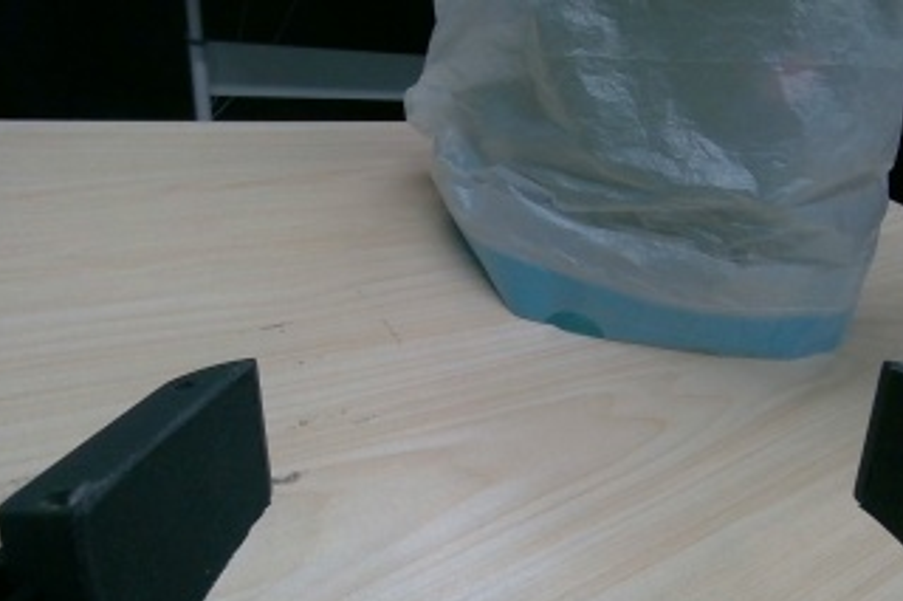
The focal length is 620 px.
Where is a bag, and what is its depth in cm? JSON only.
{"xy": [673, 156], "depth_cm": 25.1}
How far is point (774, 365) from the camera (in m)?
0.30
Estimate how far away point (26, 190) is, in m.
0.31
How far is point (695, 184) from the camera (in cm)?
25.0
